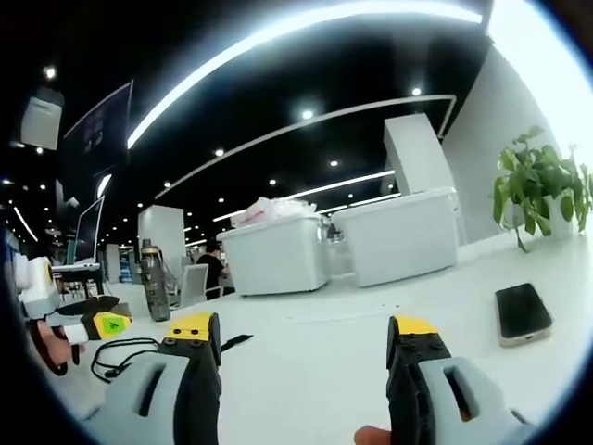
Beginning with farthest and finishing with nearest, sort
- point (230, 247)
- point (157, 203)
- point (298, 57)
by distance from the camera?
1. point (157, 203)
2. point (298, 57)
3. point (230, 247)

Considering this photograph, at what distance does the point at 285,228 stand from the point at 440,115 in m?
3.859

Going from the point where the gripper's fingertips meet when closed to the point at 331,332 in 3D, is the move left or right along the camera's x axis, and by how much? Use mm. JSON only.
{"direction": "right", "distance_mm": 30}

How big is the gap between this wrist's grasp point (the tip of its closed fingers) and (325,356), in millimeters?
147

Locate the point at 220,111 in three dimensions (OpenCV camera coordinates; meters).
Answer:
(-1.225, -1.593, 2.288)

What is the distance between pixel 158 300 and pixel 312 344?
1.507 feet

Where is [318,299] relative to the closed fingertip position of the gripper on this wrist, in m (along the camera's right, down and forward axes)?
(0.022, 0.165, 0.402)

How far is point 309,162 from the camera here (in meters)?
4.141

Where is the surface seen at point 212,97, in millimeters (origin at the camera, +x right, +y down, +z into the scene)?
(-1247, -1661, 1995)

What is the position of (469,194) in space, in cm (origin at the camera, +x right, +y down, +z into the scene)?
(304.2, -53.7, 270.6)

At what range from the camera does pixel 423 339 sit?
0.219ft

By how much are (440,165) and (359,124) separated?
158.6 cm

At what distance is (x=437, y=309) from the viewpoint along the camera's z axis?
9.87 inches

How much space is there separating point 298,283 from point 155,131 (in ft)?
10.530

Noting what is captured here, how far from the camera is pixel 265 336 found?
0.311m

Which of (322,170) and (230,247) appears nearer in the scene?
(230,247)

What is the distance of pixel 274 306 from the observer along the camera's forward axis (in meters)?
0.531

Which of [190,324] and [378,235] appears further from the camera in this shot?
[378,235]

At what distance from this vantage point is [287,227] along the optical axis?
0.655 metres

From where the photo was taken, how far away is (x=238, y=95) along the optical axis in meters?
2.076

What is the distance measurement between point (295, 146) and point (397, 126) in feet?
6.213

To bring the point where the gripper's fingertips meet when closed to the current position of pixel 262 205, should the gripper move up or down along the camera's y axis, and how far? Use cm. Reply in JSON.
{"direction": "up", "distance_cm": 11.9}

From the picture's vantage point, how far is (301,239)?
2.125 ft

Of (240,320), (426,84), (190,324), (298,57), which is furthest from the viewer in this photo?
(426,84)

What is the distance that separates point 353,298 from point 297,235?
0.904ft

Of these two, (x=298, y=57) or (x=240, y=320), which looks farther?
(x=298, y=57)

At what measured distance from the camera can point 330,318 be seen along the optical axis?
359 millimetres
